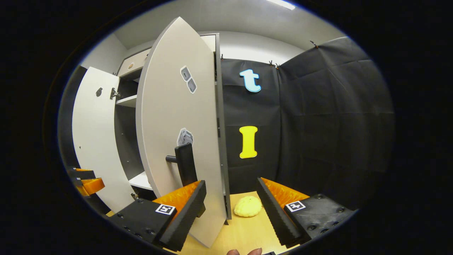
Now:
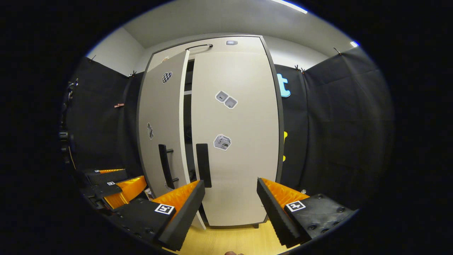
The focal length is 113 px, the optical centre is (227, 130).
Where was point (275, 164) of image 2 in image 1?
[218, 159]
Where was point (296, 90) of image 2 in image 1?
[267, 85]
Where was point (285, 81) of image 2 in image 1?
[256, 77]
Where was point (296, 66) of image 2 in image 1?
[270, 62]
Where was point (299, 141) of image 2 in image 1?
[271, 136]
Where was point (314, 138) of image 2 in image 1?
[287, 132]
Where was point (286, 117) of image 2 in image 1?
[254, 112]
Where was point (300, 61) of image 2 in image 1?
[276, 56]
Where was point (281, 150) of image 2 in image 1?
[223, 145]
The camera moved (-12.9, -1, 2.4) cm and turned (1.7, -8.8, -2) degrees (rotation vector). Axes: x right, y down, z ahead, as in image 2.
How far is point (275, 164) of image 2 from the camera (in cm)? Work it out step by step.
In image 1: (218, 159)
Lens distortion: too large to triangulate
Depth by eye ≈ 31.5 cm
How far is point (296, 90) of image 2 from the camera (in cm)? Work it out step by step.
In image 1: (267, 85)
Lens distortion: too large to triangulate
Depth by eye ≈ 97.5 cm
